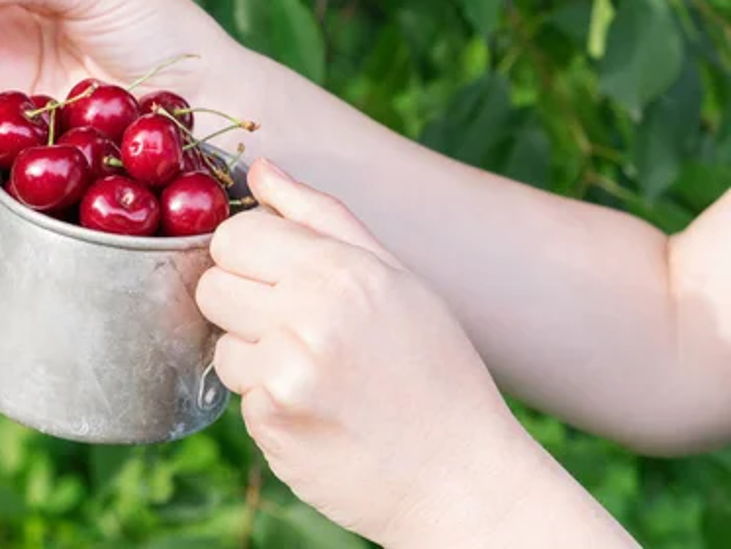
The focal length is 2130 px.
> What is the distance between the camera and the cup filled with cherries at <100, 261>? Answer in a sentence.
I'd say 25.8 inches.
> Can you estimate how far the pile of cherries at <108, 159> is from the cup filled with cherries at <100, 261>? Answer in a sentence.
They're about 2.0 inches apart.
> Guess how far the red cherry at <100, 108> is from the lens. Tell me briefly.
28.2 inches.
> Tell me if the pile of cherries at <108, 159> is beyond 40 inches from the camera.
No
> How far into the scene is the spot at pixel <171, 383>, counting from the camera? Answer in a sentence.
I'd say 26.6 inches.
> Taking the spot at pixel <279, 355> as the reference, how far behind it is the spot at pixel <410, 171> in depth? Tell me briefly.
7.2 inches behind.
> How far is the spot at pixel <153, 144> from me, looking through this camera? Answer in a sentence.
That's 26.6 inches.
